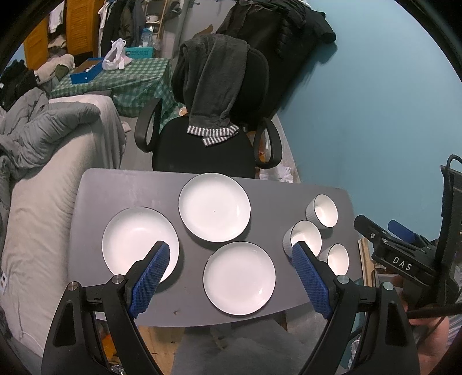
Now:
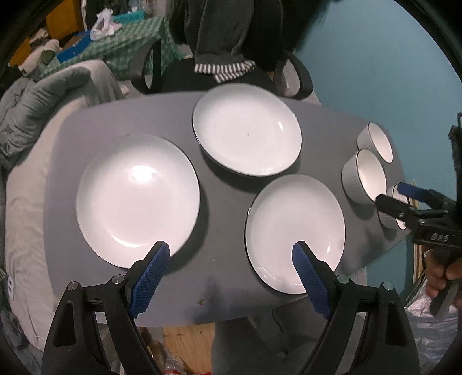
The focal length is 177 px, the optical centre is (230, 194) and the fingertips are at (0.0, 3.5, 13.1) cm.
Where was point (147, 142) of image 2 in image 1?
[148, 213]
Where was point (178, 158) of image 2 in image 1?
[167, 226]
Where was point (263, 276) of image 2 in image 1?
[215, 302]
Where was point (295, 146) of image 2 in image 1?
[244, 221]
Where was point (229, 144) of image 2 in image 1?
[200, 218]
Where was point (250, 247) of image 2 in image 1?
[207, 284]
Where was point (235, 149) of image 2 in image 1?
[203, 222]
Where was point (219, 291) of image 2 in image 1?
[188, 307]
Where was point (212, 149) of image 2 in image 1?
[189, 222]
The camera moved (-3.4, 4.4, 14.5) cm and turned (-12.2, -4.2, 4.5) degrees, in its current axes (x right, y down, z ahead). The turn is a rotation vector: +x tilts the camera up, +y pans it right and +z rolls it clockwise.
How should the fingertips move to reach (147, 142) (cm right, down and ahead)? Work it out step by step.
Same point in image 1: (148, 213)
Lens distortion: too large to triangulate
Depth by eye: about 20.4 cm
Right of the camera: about -10.7 cm
Down from the camera: about -6.7 cm
From the fingertips = (right, down, depth) - fingertips = (-10.7, -6.7, 20.4) - (0.0, 3.5, 13.1) = (-10.7, -10.2, 7.3) cm
Between the fingers? no
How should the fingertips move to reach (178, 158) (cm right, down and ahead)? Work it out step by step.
Same point in image 1: (167, 226)
Lens distortion: too large to triangulate
Depth by eye: about 20.5 cm
Right of the camera: about -6.3 cm
Down from the camera: about -4.3 cm
From the fingertips = (right, down, depth) - fingertips = (-6.3, -4.3, 20.5) - (0.0, 3.5, 13.1) = (-6.3, -7.8, 7.4) cm
Between the fingers? no
